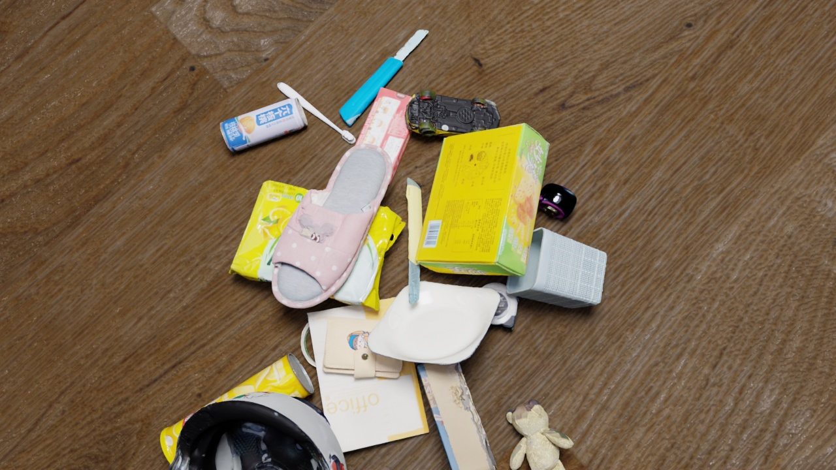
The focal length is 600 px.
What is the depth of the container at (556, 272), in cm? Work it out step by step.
Opposite edges: (507, 277), (601, 298)
Physical size ~ 13.7 cm
Size in the image = sqrt((601 - 507)**2 + (298 - 277)**2) = 96 px
Depth = focal length * physical size / size in the image = 600 * 13.7 / 96 = 85.6 cm
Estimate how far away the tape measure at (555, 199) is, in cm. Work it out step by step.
Opposite edges: (540, 195), (574, 207)
Physical size ~ 5.7 cm
Size in the image = sqrt((574 - 540)**2 + (207 - 195)**2) = 36 px
Depth = focal length * physical size / size in the image = 600 * 5.7 / 36 = 95.0 cm
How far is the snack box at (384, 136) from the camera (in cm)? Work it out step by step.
Opposite edges: (383, 87), (393, 175)
Physical size ~ 14.7 cm
Size in the image = sqrt((393 - 383)**2 + (175 - 87)**2) = 89 px
Depth = focal length * physical size / size in the image = 600 * 14.7 / 89 = 99.1 cm
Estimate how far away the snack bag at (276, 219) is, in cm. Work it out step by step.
Opposite edges: (245, 228), (384, 262)
Physical size ~ 22.1 cm
Size in the image = sqrt((384 - 245)**2 + (262 - 228)**2) = 143 px
Depth = focal length * physical size / size in the image = 600 * 22.1 / 143 = 92.7 cm
